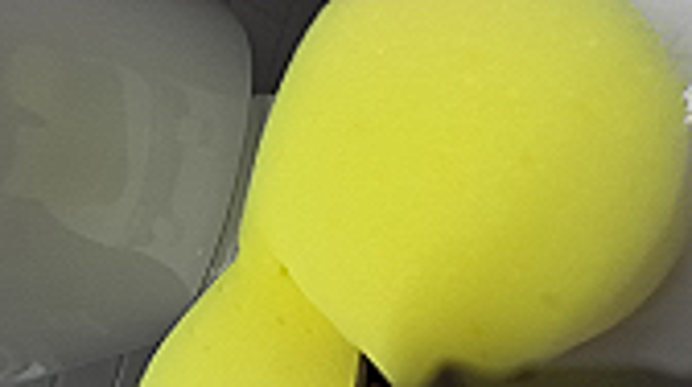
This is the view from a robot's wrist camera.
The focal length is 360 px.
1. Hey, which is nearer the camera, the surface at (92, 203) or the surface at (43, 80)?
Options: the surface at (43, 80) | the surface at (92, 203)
the surface at (43, 80)
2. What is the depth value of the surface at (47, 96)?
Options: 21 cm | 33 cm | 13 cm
21 cm
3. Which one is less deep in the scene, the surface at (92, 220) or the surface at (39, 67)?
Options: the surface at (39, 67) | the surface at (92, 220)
the surface at (39, 67)
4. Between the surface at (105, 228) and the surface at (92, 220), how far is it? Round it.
1 cm
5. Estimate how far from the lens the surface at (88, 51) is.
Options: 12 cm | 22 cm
22 cm
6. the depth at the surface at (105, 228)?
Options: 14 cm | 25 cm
25 cm
